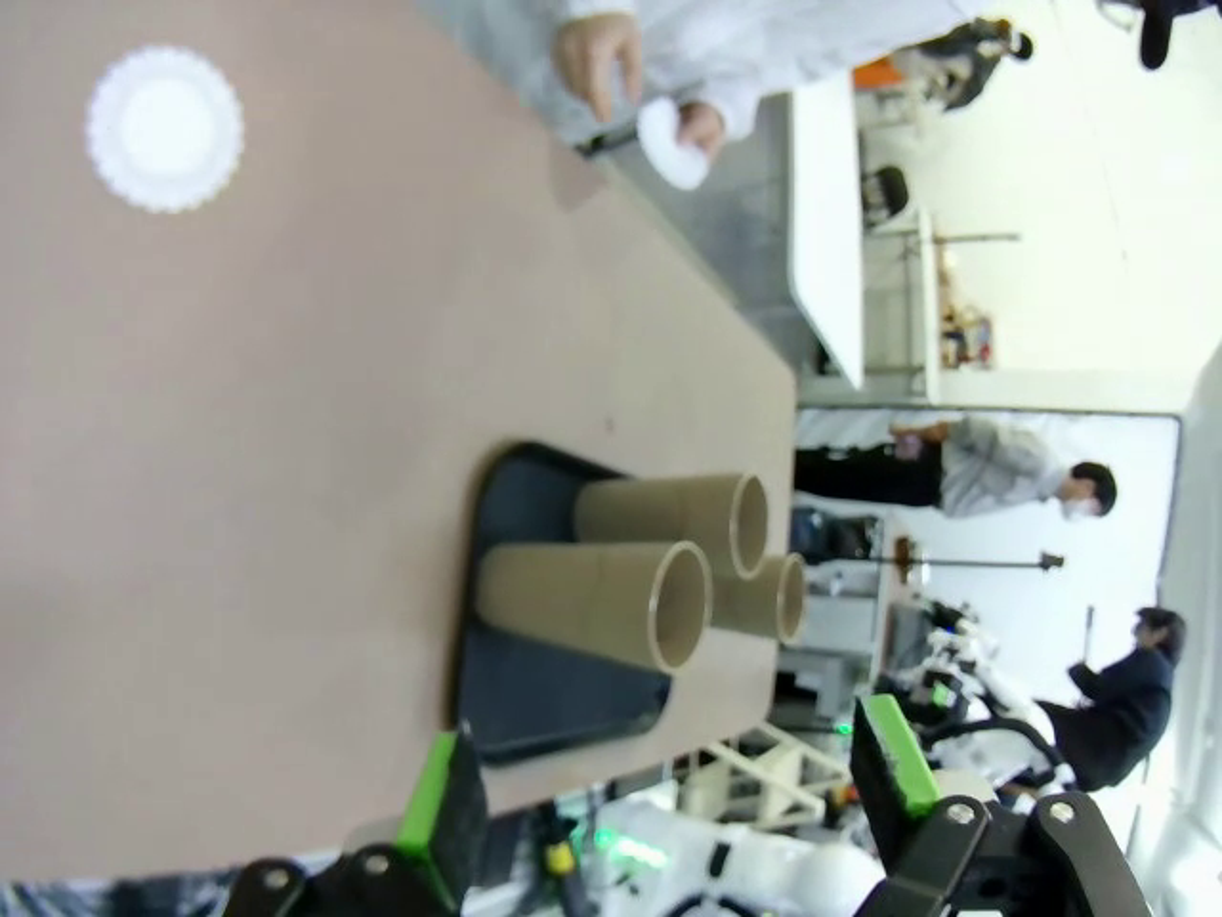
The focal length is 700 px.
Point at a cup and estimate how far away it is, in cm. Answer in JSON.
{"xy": [625, 602], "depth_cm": 43.7}
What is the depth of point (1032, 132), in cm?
365.6
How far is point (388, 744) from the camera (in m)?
0.44
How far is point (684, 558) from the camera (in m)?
0.48
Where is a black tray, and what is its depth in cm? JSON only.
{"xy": [531, 698], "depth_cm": 57.1}
